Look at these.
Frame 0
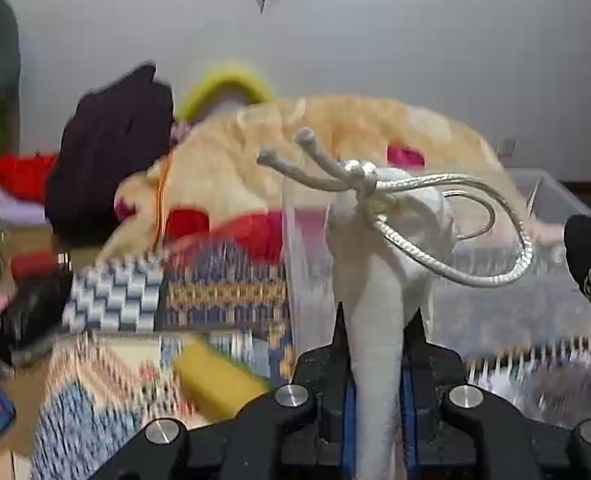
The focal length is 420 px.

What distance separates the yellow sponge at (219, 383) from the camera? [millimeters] 218
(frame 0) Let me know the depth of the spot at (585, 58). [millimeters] 1563
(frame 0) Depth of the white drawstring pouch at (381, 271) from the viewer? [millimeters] 104
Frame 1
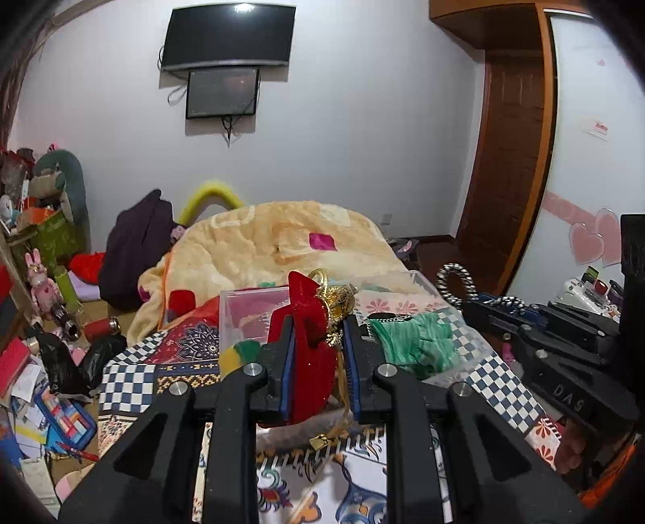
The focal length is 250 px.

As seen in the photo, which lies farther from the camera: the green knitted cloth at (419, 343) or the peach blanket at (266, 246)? peach blanket
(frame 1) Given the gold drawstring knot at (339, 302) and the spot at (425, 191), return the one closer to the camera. gold drawstring knot at (339, 302)
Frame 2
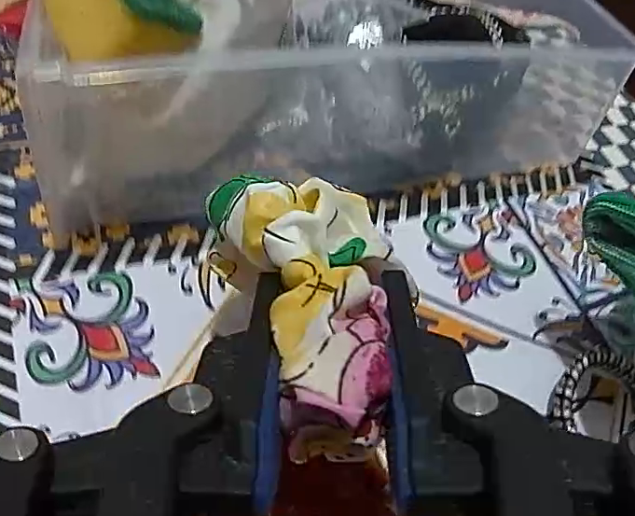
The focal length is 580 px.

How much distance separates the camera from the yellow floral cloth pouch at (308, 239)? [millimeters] 120
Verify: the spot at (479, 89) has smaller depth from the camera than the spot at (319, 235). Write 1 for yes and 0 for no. 0
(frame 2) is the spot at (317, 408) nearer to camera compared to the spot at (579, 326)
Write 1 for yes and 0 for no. 1
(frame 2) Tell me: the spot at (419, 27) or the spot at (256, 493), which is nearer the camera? spot at (256, 493)
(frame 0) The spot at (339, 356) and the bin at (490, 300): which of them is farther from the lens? bin at (490, 300)
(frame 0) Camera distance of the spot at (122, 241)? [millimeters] 596
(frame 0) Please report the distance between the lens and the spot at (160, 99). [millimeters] 902
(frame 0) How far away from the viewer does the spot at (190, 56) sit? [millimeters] 1438
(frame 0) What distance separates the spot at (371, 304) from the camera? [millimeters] 102
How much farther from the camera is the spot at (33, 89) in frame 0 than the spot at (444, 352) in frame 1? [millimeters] 1169
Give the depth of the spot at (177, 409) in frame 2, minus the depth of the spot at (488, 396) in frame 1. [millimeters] -143
